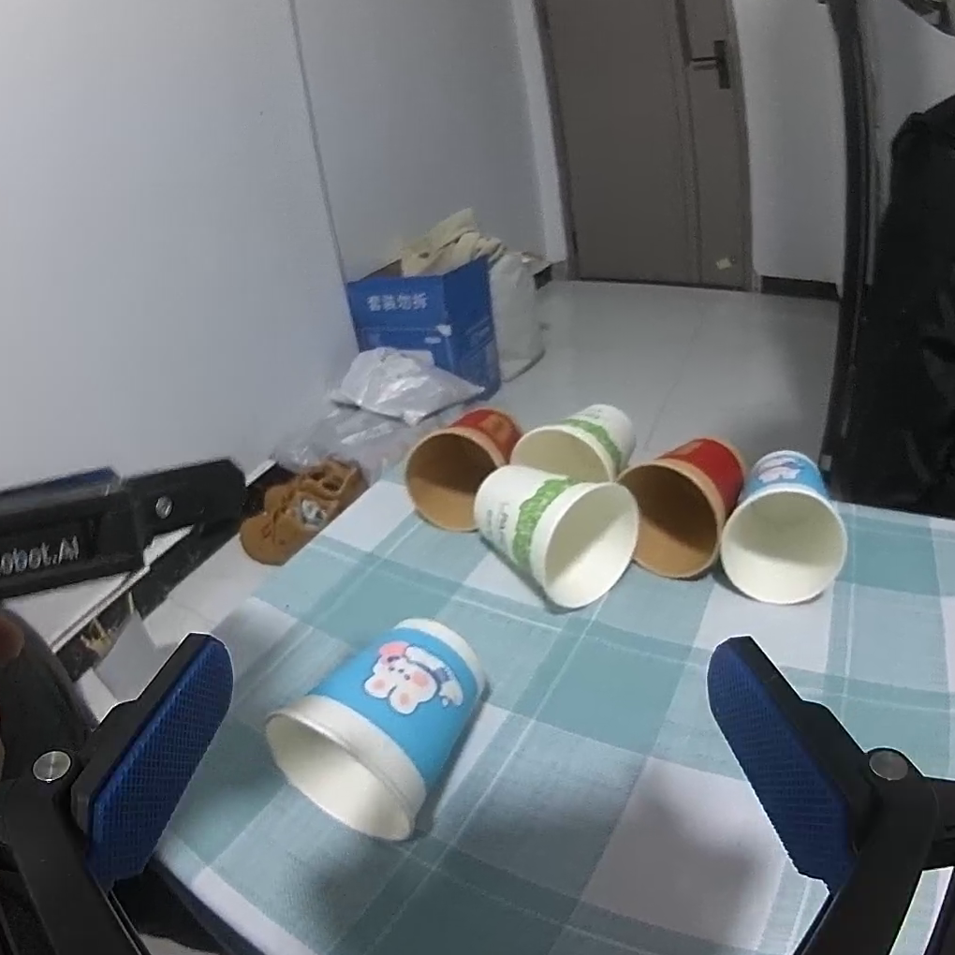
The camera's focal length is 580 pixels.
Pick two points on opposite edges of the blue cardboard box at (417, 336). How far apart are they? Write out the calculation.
True span ≈ 34.3 cm
Opposite edges: (359, 344), (493, 326)
Span in pixels = √((493 - 359)² + (344 - 326)²) = 135 px
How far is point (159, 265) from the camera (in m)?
0.913
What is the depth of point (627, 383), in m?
1.532
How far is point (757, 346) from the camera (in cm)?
164.9
